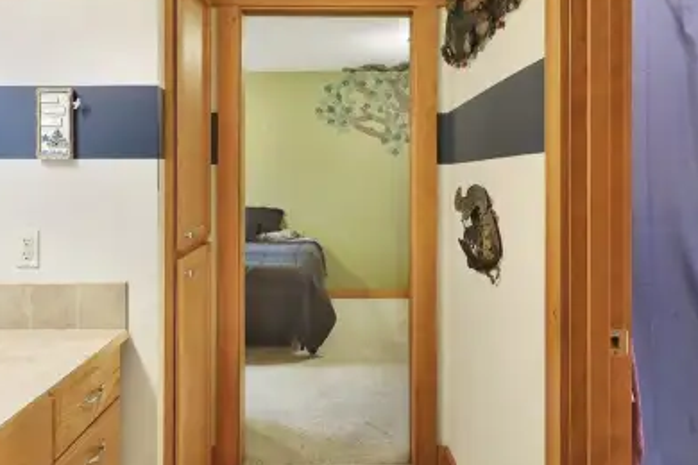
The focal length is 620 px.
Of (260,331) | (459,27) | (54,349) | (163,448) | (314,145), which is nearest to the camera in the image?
(54,349)

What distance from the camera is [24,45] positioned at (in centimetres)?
194

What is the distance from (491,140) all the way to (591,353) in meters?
0.90

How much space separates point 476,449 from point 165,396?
1.14 m

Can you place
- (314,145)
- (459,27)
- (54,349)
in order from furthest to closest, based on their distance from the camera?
(314,145)
(459,27)
(54,349)

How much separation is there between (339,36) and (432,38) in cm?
271

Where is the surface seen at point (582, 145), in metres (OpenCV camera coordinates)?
(0.51, -0.19, 1.39)

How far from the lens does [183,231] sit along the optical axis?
2.21 meters

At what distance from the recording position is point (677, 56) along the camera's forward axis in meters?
1.95

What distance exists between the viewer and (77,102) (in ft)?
6.38

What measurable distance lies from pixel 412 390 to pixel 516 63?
1.69 m

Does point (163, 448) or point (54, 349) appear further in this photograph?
point (163, 448)

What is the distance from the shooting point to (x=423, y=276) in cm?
292

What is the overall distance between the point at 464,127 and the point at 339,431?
5.98 feet

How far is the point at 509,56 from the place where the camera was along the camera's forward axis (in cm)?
189

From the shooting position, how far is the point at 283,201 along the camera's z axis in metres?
7.04

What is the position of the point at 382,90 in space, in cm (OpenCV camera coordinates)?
(36, -159, 698)

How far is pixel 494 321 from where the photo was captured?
207 cm

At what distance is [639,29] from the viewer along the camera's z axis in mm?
1931

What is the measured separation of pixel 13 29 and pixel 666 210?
6.91 feet

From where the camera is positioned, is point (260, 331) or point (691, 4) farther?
point (260, 331)

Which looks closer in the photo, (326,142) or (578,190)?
(578,190)

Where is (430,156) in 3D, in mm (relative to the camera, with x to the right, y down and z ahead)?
(376, -353, 2914)
